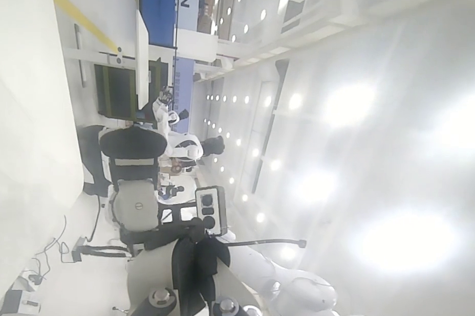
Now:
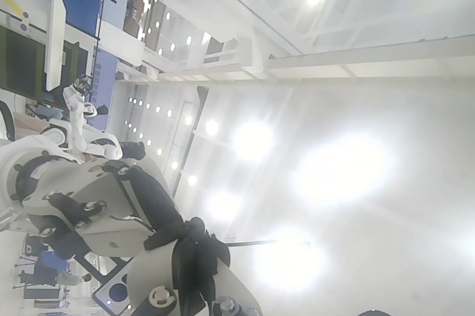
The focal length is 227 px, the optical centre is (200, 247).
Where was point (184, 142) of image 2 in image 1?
[264, 126]
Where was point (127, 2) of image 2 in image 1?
[199, 1]
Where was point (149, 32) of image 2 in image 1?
[222, 23]
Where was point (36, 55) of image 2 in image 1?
[129, 81]
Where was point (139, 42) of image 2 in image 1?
[213, 37]
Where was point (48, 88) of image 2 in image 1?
[140, 107]
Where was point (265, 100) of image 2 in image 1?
[363, 50]
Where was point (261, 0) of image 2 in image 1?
out of view
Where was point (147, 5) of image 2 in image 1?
out of view
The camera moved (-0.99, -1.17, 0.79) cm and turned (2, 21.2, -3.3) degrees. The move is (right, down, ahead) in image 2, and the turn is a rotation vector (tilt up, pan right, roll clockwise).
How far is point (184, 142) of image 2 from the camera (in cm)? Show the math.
Same point in image 1: (264, 126)
Lens distortion: small
Corrected for the turn = (264, 126) rotated by (-2, -21.2, 3.3) degrees = (184, 142)
Shift in x = 184 - 184 = 0 px, too small to triangulate
Depth by eye ≈ 600.2 cm
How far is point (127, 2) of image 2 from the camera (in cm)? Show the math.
Same point in image 1: (199, 1)
Lens distortion: small
Corrected for the turn = (199, 1) rotated by (-2, -21.2, 3.3) degrees = (128, 2)
Shift in x = 128 - 127 = 1 px, too small to triangulate
Depth by eye ≈ 484.0 cm
